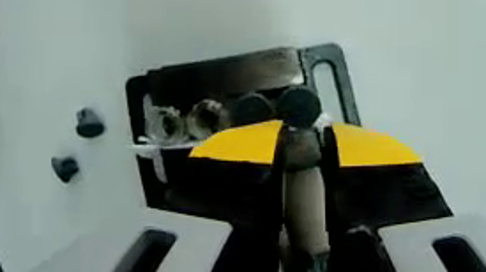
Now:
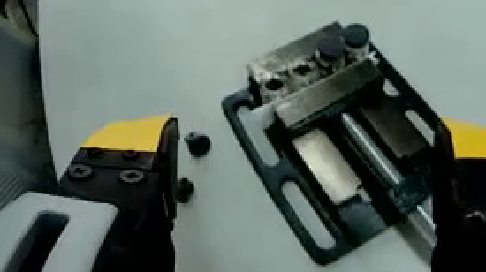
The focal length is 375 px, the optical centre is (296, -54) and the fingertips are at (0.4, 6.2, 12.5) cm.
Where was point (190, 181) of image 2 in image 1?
[76, 162]
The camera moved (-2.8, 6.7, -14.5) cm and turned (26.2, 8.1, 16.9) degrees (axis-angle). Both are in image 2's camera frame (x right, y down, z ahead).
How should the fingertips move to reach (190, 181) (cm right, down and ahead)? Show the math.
Same point in image 1: (76, 162)
Lens distortion: too large to triangulate
Depth by eye: about 21.7 cm
Right of the camera: about -7.4 cm
Down from the camera: about 16.4 cm
From the fingertips = (right, down, depth) - fingertips = (-7.4, 16.4, 21.7) - (0.4, 6.2, 12.5) = (-7.8, 10.2, 9.2) cm
Is that point where the fingertips would close? no
